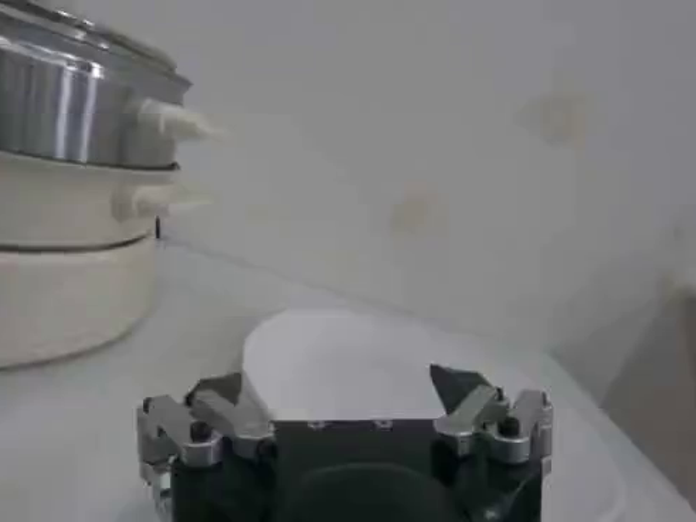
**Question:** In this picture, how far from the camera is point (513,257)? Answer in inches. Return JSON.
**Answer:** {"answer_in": 26.8}

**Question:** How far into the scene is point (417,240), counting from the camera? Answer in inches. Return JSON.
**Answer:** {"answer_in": 26.8}

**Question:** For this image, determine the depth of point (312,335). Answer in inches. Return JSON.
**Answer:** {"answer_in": 18.4}

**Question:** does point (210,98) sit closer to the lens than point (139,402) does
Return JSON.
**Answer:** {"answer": false}

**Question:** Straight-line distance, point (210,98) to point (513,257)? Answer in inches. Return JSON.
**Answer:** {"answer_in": 19.3}

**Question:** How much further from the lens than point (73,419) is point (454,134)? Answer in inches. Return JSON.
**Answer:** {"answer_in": 14.6}

